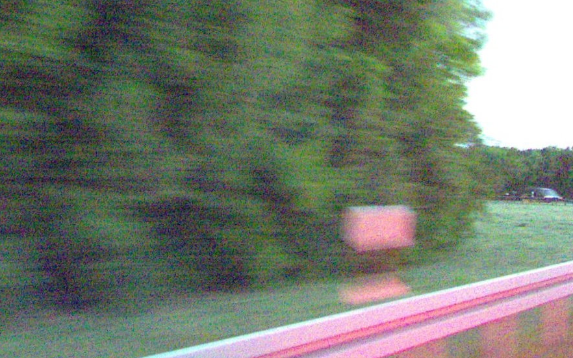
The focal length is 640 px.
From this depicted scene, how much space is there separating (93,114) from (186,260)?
2.74 metres

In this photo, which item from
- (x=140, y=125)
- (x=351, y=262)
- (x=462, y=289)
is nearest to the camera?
(x=140, y=125)

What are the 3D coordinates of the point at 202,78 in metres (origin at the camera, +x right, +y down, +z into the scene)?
(-1.17, -1.34, 8.89)

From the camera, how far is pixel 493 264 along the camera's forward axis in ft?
52.5

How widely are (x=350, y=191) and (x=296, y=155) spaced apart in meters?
2.23

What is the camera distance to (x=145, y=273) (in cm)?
836

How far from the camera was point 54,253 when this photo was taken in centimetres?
741

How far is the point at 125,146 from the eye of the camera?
7.88 meters

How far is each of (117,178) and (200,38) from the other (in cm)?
219

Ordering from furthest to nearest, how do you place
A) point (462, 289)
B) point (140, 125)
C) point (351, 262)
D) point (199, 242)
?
point (351, 262)
point (462, 289)
point (199, 242)
point (140, 125)

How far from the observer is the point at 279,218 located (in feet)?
35.9

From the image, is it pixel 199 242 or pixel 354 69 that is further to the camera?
pixel 354 69

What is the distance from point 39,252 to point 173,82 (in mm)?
2969

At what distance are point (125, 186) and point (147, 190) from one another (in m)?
0.31

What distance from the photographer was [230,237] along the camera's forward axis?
947 centimetres

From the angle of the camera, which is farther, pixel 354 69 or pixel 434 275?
pixel 354 69

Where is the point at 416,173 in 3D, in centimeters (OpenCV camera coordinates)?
(291, -13, 1563)

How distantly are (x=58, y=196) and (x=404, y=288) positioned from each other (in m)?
5.80

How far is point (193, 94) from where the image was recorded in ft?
29.8

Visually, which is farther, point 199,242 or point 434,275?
point 434,275

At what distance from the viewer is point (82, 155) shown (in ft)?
25.7

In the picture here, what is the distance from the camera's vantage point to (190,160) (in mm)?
9456

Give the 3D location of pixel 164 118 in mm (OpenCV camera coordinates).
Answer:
(-1729, -825, 8985)
